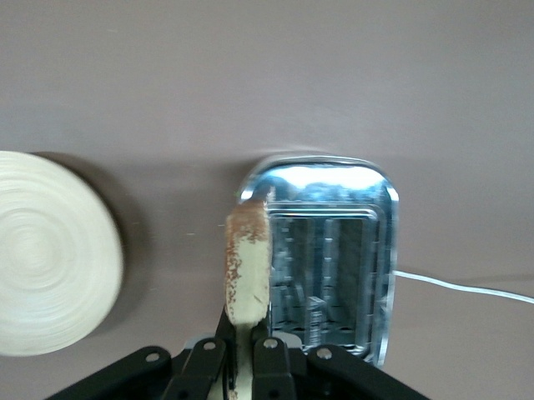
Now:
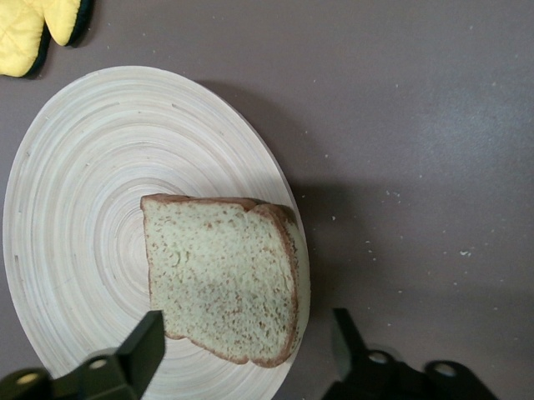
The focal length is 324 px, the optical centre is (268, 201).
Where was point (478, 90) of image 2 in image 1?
[189, 167]
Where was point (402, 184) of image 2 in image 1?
[164, 206]
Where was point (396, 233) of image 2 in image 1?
[164, 228]
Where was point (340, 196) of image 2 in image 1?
[137, 212]
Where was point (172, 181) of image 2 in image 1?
[41, 209]
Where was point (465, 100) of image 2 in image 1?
[185, 171]
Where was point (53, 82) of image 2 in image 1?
out of view
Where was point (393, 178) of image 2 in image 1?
[160, 203]
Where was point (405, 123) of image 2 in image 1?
[162, 179]
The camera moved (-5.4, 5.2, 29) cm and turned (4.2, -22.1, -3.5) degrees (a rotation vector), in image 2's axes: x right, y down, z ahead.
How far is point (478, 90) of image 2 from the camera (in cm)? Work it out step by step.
Match in image 1: (189, 167)
Lens distortion: small
With the camera's turn undone = (189, 167) rotated by (-4.2, 22.1, 3.5) degrees = (317, 191)
Disparity in x = 317 - 478 = -161 px
Pixels from centre = 317 - 268 = 49 px
Depth = (focal length · move right - pixels from centre · move ahead) / disparity = (324 · (-5.4) - 49 · 29) / (-161) = (-1749.6 - 1421) / (-161) = -3170.6 / (-161) = 19.7 cm
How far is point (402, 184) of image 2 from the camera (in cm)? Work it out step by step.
Match in image 1: (164, 206)
Lens distortion: small
With the camera's turn undone = (164, 206) rotated by (-4.2, 22.1, 3.5) degrees = (291, 227)
Disparity in x = 291 - 402 = -111 px
Pixels from centre = 291 - 268 = 23 px
Depth = (focal length · move right - pixels from centre · move ahead) / disparity = (324 · (-5.4) - 23 · 29) / (-111) = (-1749.6 - 667) / (-111) = -2416.6 / (-111) = 21.8 cm
